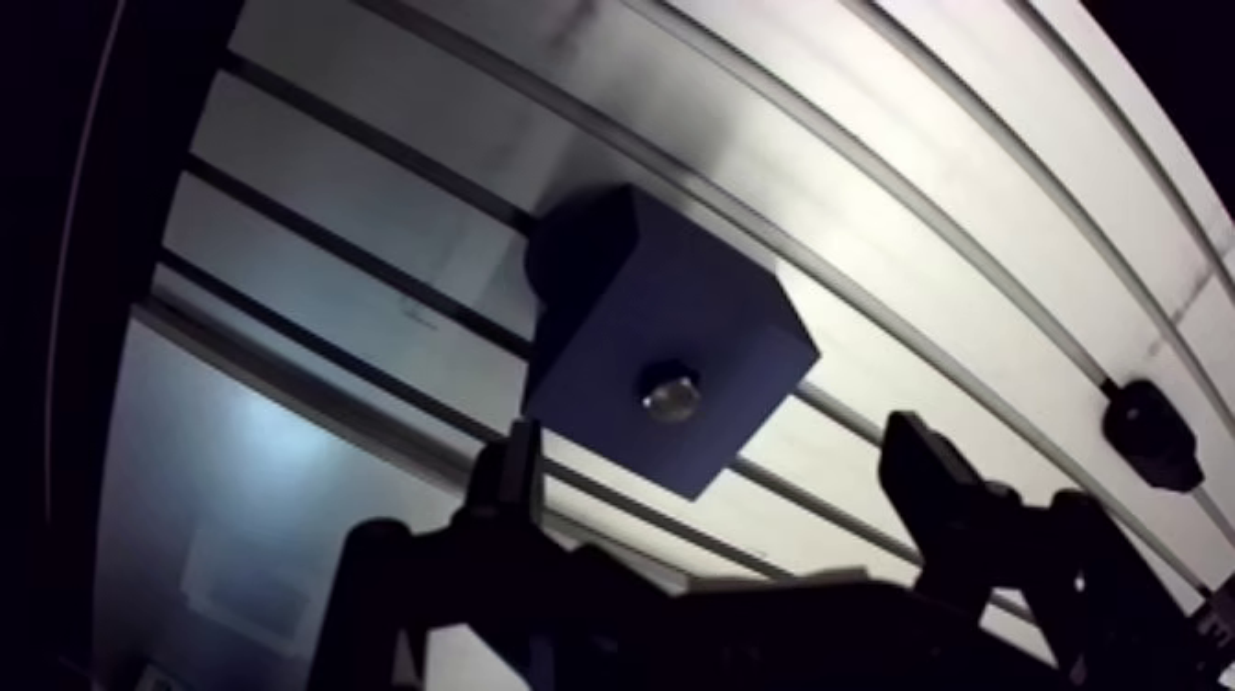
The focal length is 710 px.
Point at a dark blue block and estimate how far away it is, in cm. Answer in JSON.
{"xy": [666, 311], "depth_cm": 22.2}
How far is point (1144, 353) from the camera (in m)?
0.30
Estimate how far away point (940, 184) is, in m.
0.27
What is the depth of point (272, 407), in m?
0.31
